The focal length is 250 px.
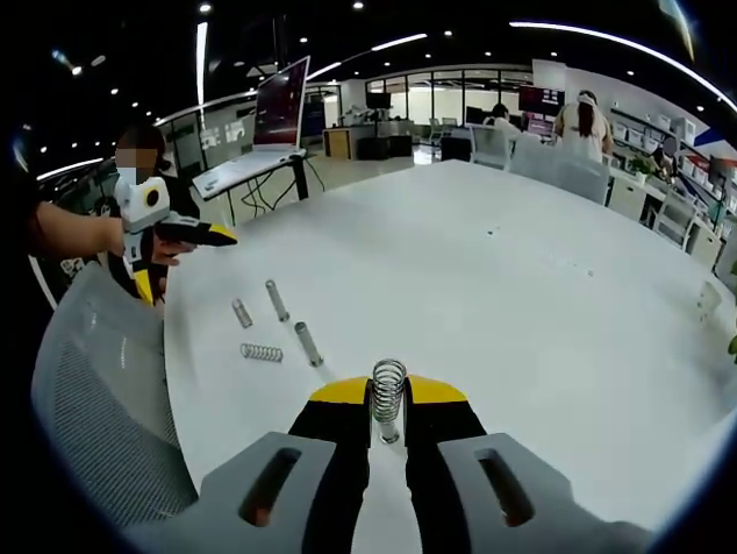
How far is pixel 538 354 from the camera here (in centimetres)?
21.6

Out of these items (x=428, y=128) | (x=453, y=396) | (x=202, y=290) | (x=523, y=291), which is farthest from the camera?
(x=428, y=128)

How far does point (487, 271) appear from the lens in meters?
0.342

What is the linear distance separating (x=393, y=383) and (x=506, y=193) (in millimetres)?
715

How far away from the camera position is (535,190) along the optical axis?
2.187ft

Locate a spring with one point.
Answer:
(390,393)

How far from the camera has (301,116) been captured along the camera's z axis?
455mm

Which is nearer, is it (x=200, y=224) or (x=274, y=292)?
(x=274, y=292)

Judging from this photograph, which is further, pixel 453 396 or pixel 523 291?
pixel 523 291

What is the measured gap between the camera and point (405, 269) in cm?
36.8

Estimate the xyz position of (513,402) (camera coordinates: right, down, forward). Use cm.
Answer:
(13.5, 12.0, 18.2)

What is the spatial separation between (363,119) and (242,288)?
539.2 cm

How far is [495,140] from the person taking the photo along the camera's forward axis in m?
1.785

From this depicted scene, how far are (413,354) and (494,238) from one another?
0.991 feet

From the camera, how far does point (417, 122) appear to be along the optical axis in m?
5.276

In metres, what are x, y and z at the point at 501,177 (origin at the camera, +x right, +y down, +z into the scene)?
(0.497, -0.374, 0.777)

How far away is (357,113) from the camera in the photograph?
4.504m

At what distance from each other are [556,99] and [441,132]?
349.4 cm
